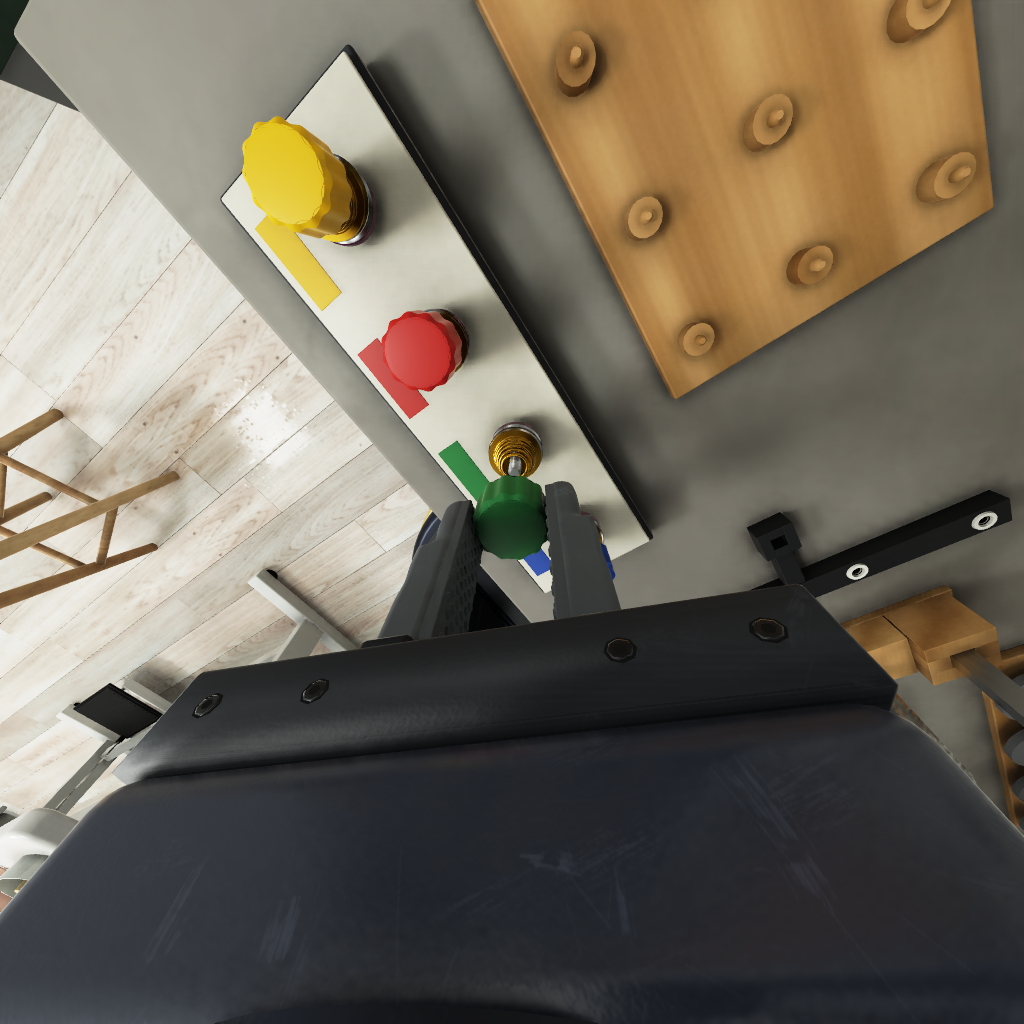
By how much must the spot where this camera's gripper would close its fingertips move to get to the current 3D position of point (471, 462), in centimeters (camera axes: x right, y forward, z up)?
(-2.4, 7.0, 2.9)

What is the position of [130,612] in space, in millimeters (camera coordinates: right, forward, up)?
(-1365, 1411, -360)

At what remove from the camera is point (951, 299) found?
0.198 meters

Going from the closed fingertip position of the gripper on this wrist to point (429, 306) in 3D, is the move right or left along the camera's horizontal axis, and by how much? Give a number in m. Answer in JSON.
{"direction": "left", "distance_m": 0.040}

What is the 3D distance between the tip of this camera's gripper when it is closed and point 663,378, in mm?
127

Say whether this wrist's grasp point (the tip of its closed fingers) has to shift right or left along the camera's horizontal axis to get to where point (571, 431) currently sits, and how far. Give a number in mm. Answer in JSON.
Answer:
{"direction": "right", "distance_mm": 32}

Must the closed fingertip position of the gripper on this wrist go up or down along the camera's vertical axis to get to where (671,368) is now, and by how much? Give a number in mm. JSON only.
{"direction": "up", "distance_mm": 78}

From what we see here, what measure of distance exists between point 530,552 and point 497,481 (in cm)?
3.0

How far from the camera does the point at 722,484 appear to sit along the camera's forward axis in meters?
0.251

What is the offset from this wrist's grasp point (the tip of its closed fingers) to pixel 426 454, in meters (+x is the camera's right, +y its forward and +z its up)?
(-0.054, 0.093, 0.037)

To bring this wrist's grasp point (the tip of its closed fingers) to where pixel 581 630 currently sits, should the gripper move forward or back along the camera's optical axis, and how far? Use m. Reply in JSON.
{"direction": "back", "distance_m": 0.092}

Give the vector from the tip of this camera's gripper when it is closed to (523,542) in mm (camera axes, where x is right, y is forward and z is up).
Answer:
(4, -11, -11)

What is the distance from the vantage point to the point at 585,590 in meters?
0.090

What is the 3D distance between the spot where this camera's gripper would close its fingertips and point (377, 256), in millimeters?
135

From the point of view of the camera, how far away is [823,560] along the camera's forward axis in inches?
10.80

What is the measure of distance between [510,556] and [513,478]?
0.030 meters

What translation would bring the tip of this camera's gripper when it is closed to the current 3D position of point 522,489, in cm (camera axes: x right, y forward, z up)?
(0.3, -1.5, 0.9)

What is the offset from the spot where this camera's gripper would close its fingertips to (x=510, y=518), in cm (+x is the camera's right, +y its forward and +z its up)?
(-0.1, -1.6, -0.2)

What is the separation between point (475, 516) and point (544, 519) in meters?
0.025

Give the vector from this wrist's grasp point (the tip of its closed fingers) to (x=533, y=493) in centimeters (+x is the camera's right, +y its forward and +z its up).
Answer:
(0.7, -1.2, 0.7)
